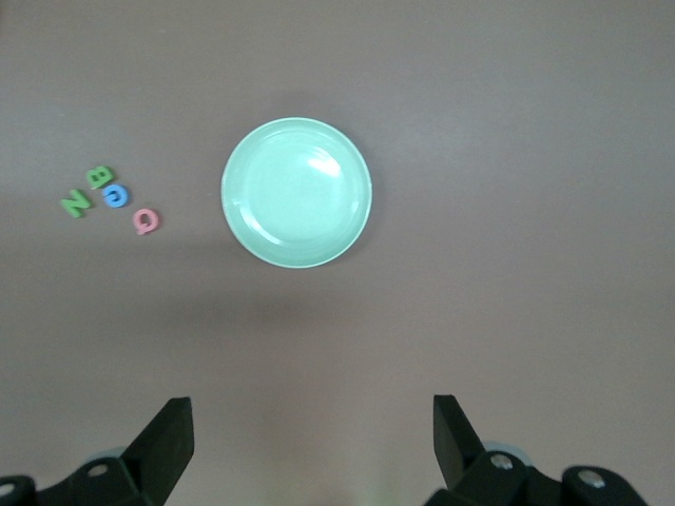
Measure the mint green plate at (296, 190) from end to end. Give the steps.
Actual span ~ 19.9 cm
Opposite edges: (296, 118), (296, 267)
Apparent span = 267 - 118 = 149 px
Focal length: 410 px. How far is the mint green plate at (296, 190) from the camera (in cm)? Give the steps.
Depth = focal length * actual span / apparent span = 410 * 19.9 / 149 = 54.8 cm
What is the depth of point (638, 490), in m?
0.637
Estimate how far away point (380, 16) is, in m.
0.526
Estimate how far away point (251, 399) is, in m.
0.620
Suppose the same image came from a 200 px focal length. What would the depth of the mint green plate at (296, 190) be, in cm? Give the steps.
Depth = focal length * actual span / apparent span = 200 * 19.9 / 149 = 26.7 cm
